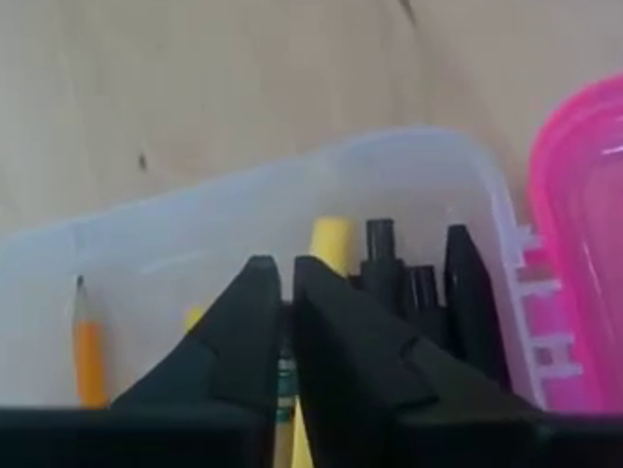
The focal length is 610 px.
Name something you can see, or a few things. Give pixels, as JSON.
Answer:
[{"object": "yellow pencil", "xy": [328, 251]}]

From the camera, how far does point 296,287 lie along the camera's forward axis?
0.321 ft

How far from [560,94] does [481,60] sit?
2.0 cm

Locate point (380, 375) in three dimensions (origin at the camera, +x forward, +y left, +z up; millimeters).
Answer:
(68, -7, -15)

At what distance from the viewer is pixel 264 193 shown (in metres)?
0.16

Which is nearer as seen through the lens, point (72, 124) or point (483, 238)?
point (483, 238)

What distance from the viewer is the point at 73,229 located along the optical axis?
17.7 centimetres

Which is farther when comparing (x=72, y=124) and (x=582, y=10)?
(x=72, y=124)

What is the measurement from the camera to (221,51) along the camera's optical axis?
172 mm

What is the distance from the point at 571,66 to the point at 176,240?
4.29 inches

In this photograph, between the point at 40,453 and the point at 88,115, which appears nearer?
the point at 40,453

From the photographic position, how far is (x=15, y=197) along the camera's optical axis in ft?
0.61

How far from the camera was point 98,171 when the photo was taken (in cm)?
17.8

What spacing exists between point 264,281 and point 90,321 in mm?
99

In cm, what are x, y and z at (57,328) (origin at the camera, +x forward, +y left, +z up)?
(17.5, 7.7, -2.9)

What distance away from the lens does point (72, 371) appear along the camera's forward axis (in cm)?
17.3

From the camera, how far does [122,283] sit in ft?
0.56

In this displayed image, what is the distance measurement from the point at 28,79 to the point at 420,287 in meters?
0.14
